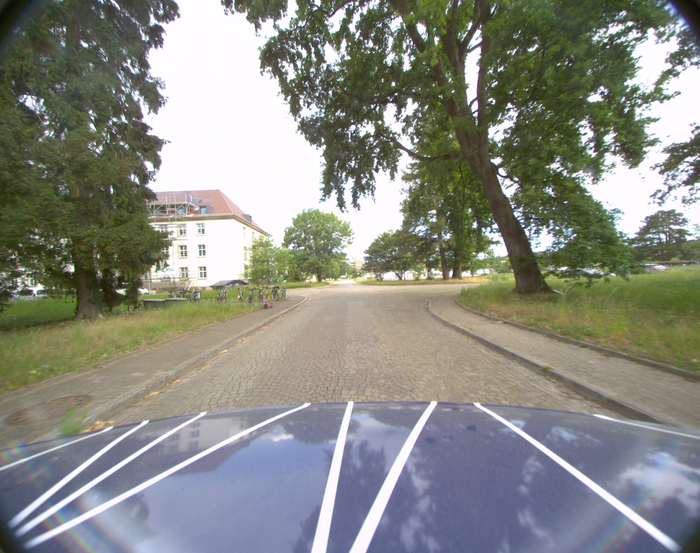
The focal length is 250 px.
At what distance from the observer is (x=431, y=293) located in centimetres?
2077

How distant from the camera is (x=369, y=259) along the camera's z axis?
5760 cm

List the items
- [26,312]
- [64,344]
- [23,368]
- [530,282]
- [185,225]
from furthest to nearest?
[185,225], [26,312], [530,282], [64,344], [23,368]

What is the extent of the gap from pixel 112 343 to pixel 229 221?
3727 centimetres

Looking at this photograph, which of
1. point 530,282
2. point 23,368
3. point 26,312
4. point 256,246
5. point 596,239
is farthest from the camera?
point 256,246

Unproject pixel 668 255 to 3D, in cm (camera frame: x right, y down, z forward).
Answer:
(9690, -733, 7510)

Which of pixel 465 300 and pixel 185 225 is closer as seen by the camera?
pixel 465 300

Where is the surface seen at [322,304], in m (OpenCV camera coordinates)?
(-1.81, 1.58, 15.32)

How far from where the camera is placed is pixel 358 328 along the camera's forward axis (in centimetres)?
782

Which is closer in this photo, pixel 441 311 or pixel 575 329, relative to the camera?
pixel 575 329

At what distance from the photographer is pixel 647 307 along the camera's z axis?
8101 mm

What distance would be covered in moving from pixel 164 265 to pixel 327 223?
4290cm

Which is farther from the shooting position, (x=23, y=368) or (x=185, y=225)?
(x=185, y=225)

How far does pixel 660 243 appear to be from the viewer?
77308mm

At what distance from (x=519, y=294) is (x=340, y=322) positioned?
30.3 ft

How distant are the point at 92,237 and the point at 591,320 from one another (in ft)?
45.1

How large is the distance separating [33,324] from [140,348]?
28.3 ft

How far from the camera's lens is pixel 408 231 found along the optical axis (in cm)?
3449

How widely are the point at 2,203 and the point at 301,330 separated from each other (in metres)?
8.63

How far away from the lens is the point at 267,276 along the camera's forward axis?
38960 mm

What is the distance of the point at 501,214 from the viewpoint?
1103 cm

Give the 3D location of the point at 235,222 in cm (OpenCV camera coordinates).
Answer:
(-1879, -926, 3984)

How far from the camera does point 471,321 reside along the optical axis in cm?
800
